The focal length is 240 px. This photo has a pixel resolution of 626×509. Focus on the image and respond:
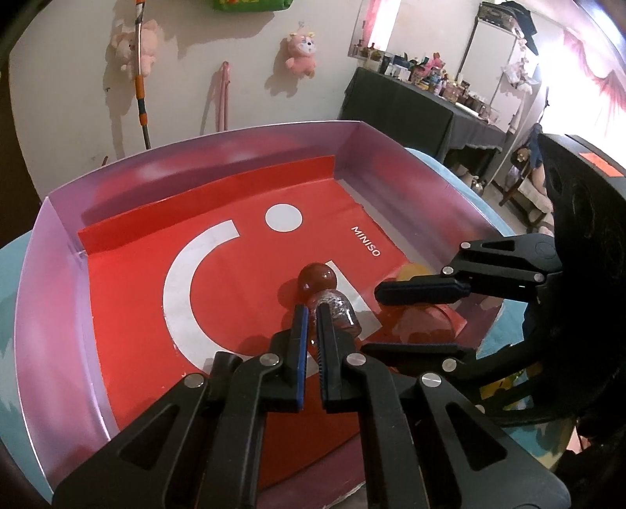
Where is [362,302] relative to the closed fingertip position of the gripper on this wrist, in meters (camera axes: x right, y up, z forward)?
(0.037, -0.003, 0.040)

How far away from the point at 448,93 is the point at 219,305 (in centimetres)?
179.8

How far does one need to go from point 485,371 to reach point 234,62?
4.007 feet

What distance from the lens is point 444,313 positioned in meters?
0.131

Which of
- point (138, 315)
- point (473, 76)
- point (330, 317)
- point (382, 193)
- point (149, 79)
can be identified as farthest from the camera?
point (473, 76)

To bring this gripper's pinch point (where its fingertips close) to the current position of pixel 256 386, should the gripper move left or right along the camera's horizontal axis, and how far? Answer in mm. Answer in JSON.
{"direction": "left", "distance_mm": 17}

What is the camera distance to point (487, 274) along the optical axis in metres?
0.113

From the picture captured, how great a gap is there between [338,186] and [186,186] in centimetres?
15.0

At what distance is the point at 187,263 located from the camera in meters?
0.163

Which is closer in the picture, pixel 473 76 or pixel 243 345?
pixel 243 345

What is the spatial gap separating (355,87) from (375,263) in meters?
1.388

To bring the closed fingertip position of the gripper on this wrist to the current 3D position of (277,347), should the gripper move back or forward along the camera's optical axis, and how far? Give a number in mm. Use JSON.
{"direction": "back", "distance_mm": 41}

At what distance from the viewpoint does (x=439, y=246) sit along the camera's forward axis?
21.0 centimetres

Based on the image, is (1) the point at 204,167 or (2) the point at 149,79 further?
(2) the point at 149,79

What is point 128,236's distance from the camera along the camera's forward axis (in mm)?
156

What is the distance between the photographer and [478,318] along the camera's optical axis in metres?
0.150

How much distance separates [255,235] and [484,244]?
175mm

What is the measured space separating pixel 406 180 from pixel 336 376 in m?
0.202

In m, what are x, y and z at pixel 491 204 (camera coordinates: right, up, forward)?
(1.890, 0.478, 1.977)

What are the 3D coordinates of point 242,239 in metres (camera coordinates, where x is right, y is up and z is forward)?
(-0.055, 0.008, 0.187)

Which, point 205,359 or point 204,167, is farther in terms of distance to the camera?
point 204,167

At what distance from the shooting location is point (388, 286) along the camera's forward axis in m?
0.142

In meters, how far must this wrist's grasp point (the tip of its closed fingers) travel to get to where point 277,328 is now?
0.031

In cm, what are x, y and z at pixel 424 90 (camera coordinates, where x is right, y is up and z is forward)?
(71.5, 100.2, 115.0)

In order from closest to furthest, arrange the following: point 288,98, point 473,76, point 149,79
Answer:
point 149,79 → point 288,98 → point 473,76

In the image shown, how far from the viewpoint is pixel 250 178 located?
0.202 metres

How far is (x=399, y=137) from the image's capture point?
3.541ft
